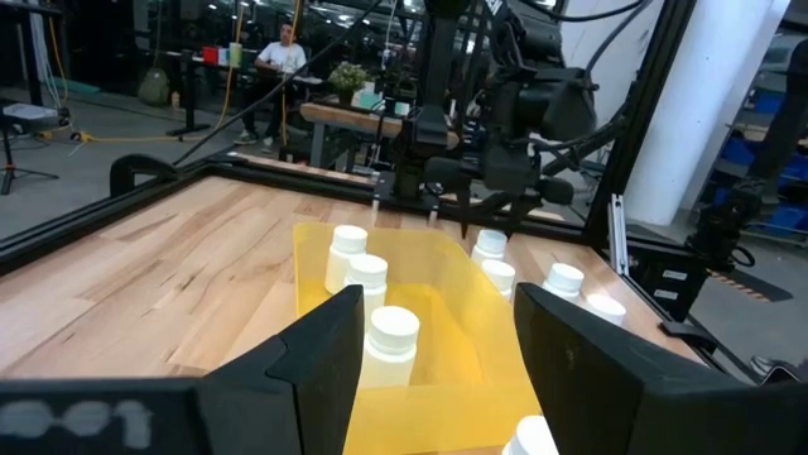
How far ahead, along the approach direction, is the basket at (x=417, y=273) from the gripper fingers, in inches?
13.9
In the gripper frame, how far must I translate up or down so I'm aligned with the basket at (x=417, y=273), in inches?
down by 6.3
